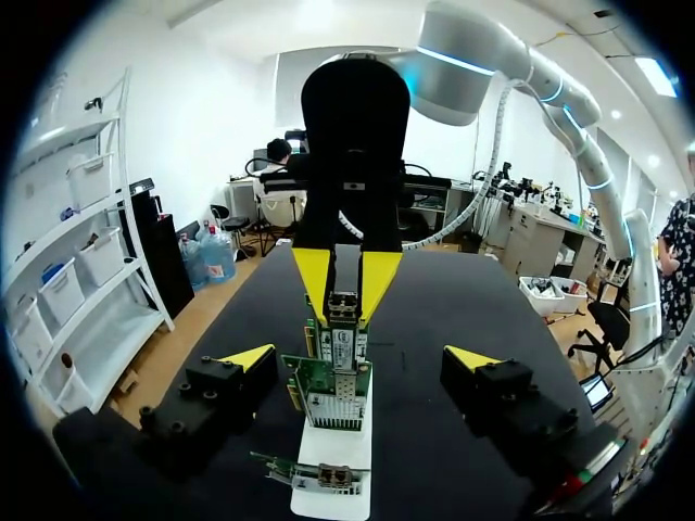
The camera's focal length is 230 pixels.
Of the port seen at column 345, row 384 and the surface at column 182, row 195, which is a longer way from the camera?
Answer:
The surface at column 182, row 195
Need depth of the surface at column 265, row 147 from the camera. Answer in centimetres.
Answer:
273.6 cm
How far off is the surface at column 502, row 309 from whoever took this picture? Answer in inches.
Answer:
16.6 in
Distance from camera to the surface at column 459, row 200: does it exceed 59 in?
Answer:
Yes
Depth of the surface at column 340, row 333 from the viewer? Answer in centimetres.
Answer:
13.3 cm
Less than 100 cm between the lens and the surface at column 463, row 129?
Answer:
No
